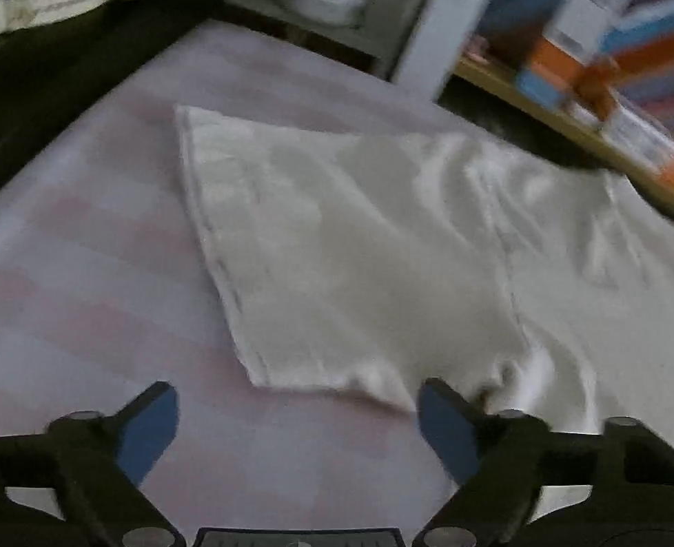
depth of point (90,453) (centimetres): 8
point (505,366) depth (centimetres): 22
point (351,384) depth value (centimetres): 21
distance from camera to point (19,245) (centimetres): 19
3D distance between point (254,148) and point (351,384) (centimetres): 15
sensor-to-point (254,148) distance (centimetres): 29
